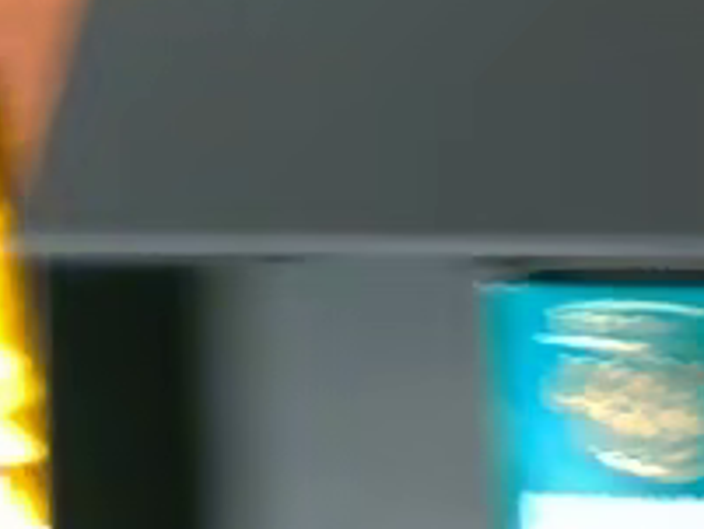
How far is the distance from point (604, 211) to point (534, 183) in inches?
0.72

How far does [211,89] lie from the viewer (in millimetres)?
303

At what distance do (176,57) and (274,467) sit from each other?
0.135 metres

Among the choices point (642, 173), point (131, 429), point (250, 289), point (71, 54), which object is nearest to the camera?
point (642, 173)

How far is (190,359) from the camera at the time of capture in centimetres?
37.4

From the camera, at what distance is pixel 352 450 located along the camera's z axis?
36.2cm

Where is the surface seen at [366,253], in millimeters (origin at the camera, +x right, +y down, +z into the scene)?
(4, -2, 272)

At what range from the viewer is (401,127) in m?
0.279

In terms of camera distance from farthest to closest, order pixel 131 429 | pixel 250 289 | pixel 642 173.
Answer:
pixel 250 289 > pixel 131 429 > pixel 642 173

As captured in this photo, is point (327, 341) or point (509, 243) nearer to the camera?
point (509, 243)

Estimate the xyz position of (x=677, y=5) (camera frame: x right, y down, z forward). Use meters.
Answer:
(0.078, -0.062, 0.263)

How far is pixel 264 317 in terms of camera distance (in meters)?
0.369

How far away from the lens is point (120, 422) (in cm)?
34.1

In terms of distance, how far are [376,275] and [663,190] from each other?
12.5 cm

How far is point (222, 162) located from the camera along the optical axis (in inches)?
11.54

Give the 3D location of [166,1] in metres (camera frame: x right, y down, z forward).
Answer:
(-0.048, -0.070, 0.319)

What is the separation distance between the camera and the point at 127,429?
344 mm

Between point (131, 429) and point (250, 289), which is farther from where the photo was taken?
point (250, 289)

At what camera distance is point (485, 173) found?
266mm

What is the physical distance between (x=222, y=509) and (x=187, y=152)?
0.135 meters

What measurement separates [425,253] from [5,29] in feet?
0.651

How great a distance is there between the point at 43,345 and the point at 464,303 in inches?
4.57
